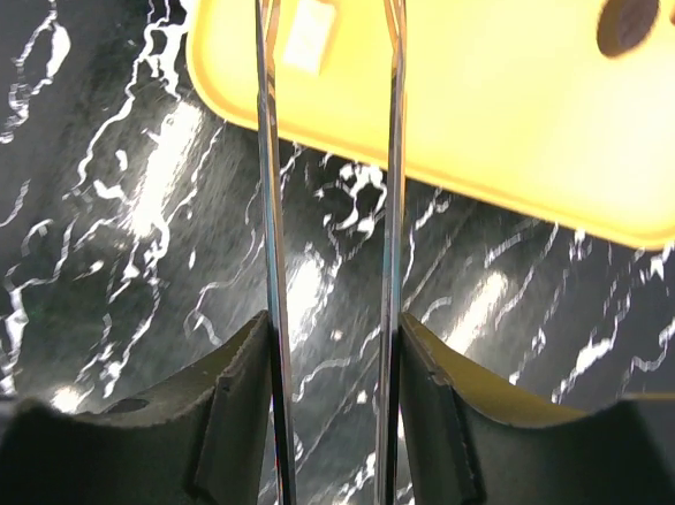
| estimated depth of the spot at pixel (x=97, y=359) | 29.2 centimeters |
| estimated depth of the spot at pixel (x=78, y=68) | 24.5 centimeters |
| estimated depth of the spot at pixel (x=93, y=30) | 24.1 centimeters |
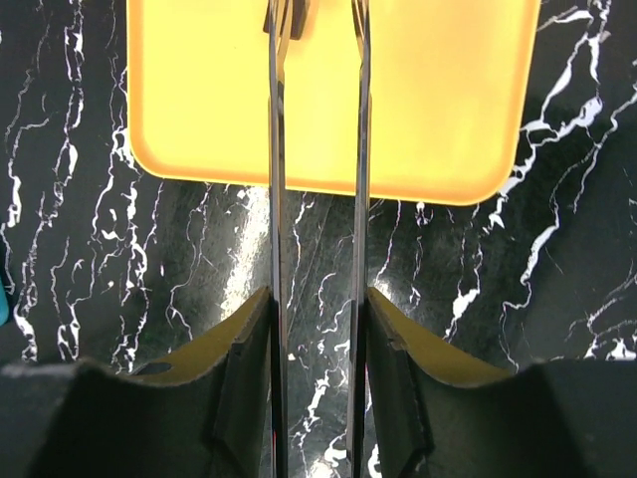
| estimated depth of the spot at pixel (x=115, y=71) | 33.4 centimeters |
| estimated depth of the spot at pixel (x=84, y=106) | 34.6 centimeters |
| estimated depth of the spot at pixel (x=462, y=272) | 30.6 centimeters |
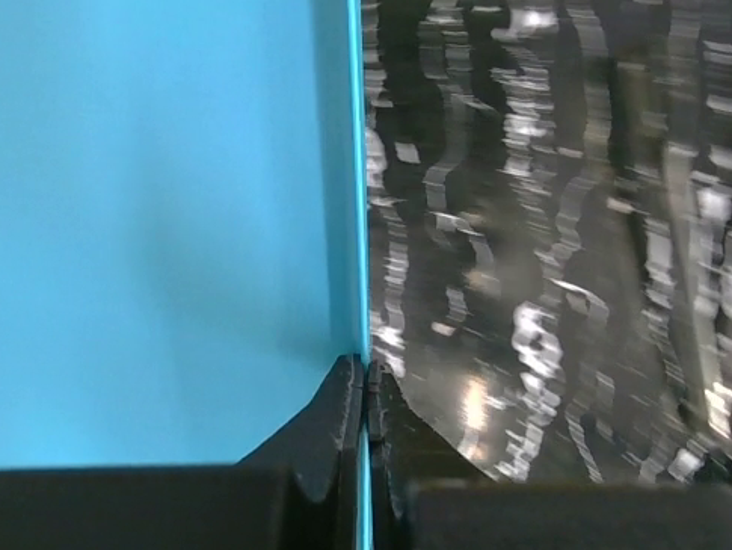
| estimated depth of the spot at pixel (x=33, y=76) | 12.8 centimeters |
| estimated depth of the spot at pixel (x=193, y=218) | 13.6 centimeters |
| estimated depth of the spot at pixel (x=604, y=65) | 34.5 centimeters |
